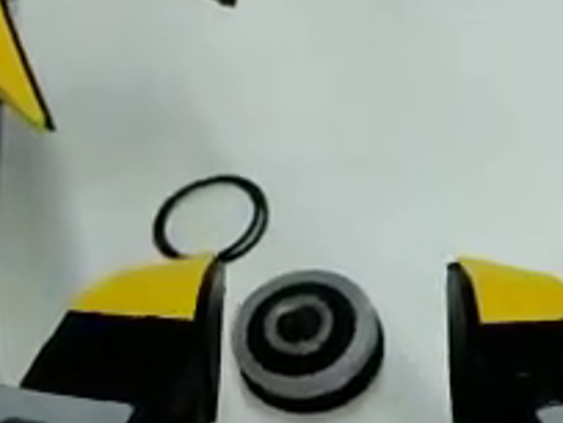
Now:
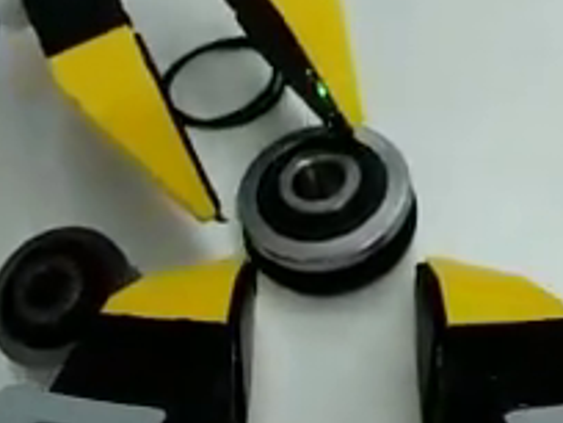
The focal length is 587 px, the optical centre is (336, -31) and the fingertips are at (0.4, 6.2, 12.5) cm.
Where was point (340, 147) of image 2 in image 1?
[316, 293]
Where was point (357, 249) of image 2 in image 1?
[333, 381]
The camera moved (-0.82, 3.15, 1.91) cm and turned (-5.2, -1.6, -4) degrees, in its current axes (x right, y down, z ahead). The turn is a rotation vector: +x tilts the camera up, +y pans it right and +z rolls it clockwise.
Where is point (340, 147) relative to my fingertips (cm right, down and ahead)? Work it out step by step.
In image 1: (316, 293)
Lens distortion: too large to triangulate
Depth by eye ~ 13.5 cm
Right of the camera = (x - centre x) * depth / focal length = (340 - 336) * 13.5 / 587 = 0.1 cm
Down from the camera = (y - centre y) * depth / focal length = (147 - (-31)) * 13.5 / 587 = 4.1 cm
From the fingertips = (right, down, depth) - fingertips = (0.1, 4.1, 13.5) - (0.4, 6.2, 12.5) = (-0.3, -2.1, 1.0) cm
Would closing now pinch that exact spot? no
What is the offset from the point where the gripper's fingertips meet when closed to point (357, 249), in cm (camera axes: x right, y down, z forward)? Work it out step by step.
In image 1: (333, 381)
Lens distortion: too large to triangulate
Depth by eye ~ 11.6 cm
Right of the camera ~ 0.4 cm
Down from the camera ~ 6.0 cm
From the fingertips = (right, down, depth) - fingertips = (0.4, 6.0, 11.6) - (0.4, 6.2, 12.5) = (0.0, -0.2, -0.9) cm
Would closing now pinch that exact spot? yes
